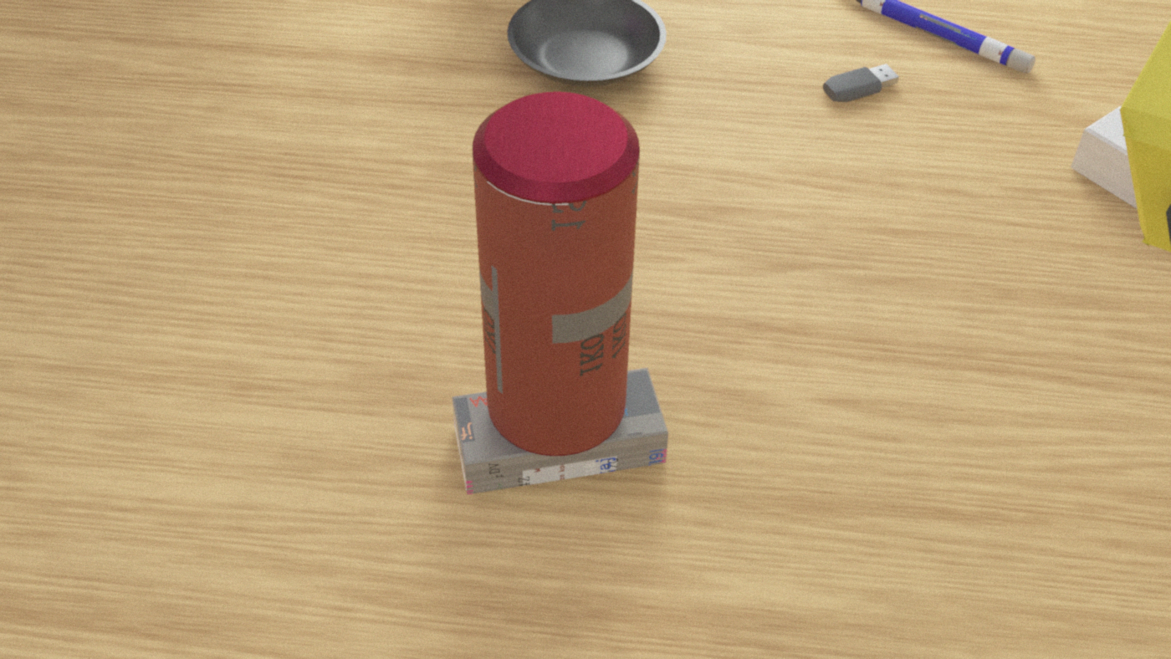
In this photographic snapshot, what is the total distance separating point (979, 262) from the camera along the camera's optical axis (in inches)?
24.17

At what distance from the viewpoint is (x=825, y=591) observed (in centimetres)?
49.5

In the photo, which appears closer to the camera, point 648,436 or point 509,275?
point 509,275

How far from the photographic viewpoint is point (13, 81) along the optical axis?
0.694m

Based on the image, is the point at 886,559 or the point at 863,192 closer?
the point at 886,559

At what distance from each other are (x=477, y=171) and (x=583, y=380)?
0.091m

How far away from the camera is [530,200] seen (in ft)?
1.358

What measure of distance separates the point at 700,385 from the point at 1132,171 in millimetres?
293

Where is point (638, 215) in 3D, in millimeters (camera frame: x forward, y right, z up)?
(632, 25, 53)

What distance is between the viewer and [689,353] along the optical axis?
57.4cm

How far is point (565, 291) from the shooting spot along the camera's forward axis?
1.448 ft

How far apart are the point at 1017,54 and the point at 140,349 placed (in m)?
0.457

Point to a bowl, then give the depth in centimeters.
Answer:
(586, 39), 71.9 centimeters

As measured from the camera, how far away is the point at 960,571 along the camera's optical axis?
502 millimetres

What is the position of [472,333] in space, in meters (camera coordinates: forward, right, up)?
(0.580, -0.048, -0.002)

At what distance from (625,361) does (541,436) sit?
41 mm

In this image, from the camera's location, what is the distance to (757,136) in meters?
0.672

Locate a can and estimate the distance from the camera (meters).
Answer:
(556, 268), 0.433 meters

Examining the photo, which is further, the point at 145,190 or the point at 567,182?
the point at 145,190
